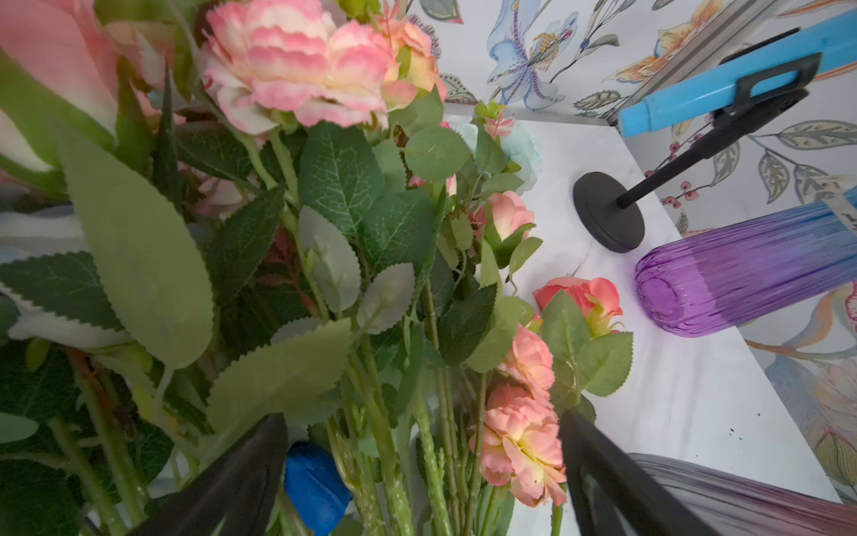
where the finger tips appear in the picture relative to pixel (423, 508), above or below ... above
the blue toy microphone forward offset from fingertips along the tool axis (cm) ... 20
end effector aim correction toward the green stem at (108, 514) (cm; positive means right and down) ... [-13, +5]
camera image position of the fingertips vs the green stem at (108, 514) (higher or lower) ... higher
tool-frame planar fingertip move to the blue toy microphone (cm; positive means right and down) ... [+26, -10]
